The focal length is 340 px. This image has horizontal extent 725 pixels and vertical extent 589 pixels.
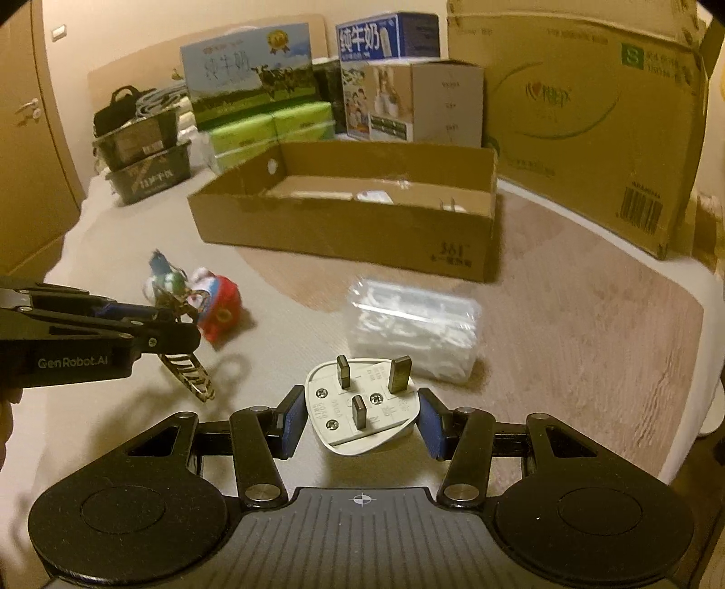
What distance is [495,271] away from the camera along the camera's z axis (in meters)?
0.304

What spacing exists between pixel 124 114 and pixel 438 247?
5.363 feet

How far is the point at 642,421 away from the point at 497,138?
44.2 centimetres

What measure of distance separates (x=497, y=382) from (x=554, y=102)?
377mm

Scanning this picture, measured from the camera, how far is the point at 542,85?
12.84 inches

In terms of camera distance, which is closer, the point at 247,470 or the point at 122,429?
the point at 247,470

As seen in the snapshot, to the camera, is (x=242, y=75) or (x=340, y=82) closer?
(x=242, y=75)

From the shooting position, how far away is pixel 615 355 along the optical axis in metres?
0.214

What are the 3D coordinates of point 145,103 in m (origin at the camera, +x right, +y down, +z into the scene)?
(-0.833, -0.804, 0.905)

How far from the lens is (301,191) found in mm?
470

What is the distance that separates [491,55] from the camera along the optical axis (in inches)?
14.27

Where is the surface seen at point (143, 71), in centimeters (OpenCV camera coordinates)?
(-105.9, -117.0, 105.2)

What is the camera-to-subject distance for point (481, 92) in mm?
407

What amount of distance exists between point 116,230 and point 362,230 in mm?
483

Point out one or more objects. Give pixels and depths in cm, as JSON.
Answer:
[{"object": "white three-pin plug", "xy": [360, 403], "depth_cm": 11.9}]

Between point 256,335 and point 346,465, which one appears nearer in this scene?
point 346,465

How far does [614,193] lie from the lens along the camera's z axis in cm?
32.2

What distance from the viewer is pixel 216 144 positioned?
541mm
